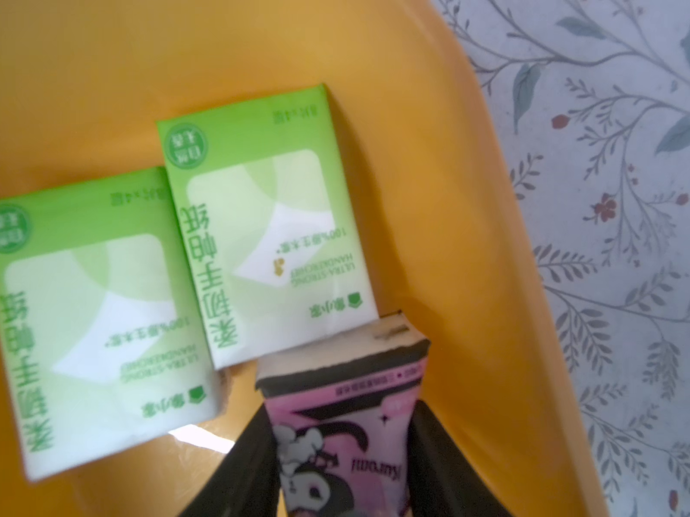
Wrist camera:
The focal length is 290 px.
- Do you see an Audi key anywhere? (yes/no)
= No.
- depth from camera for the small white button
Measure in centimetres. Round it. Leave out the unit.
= Not visible.
- Any idea how far point (244,376) is from the pink cartoon tissue packet at (336,447)? Measure in centimetres. Round it. Leave out the unit.
= 6
- distance camera point (685,225)
Measure in centimetres. Round it. Leave out the unit.
= 16
- Tell me the distance from the camera to point (256,110). Measure in centimetres. Round it. Leave out the unit.
= 9
